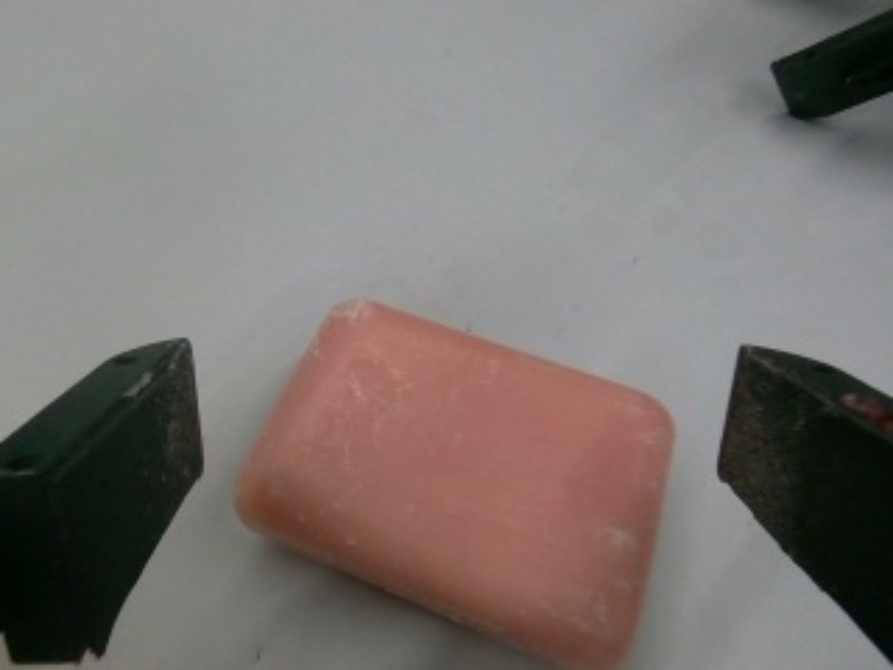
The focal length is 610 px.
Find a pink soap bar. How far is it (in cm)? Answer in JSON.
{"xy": [459, 467], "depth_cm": 11.0}
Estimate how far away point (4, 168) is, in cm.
19.5
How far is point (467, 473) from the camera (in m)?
0.110
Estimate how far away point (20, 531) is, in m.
0.062
